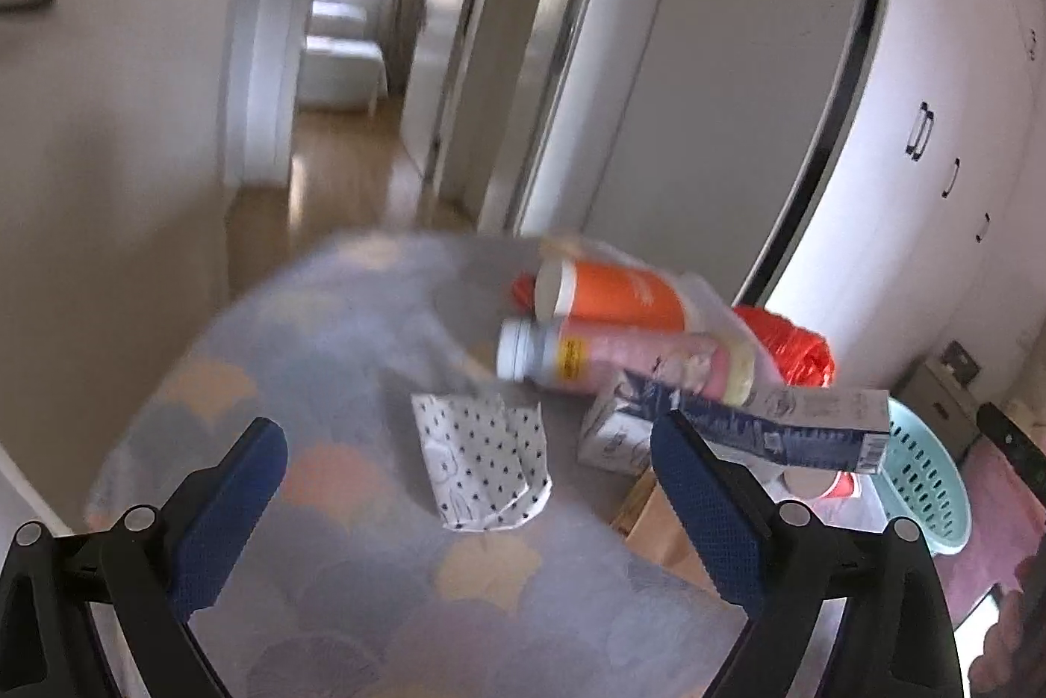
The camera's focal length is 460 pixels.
Operator: Would a 88 mm slot accommodate the spotted white paper wrapper at (x=481, y=447) widthwise? Answer yes or no.
Robot: yes
Operator: How far into the scene is the red bag at (x=805, y=359), counting from the camera, in mm? Answer in a sentence.
Robot: The red bag at (x=805, y=359) is at a depth of 337 mm.
